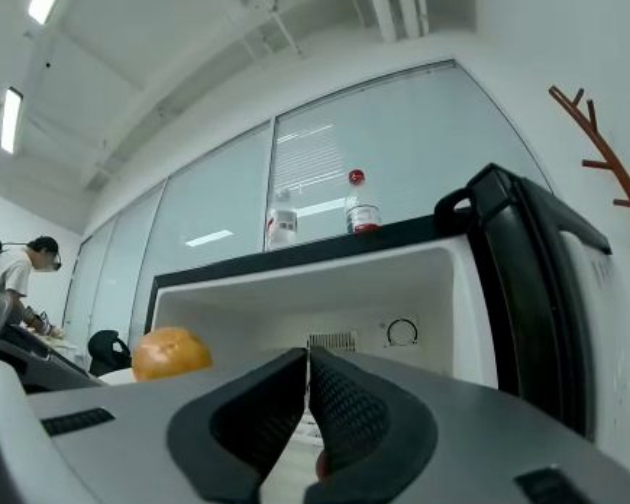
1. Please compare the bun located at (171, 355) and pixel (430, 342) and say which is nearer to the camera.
the bun located at (171, 355)
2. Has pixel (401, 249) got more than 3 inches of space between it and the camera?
yep
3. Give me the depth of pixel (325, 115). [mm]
998 millimeters
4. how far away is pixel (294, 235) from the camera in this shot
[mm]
423 millimeters
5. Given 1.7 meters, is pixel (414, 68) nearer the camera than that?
yep
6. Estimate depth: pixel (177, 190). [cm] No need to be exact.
136 centimeters
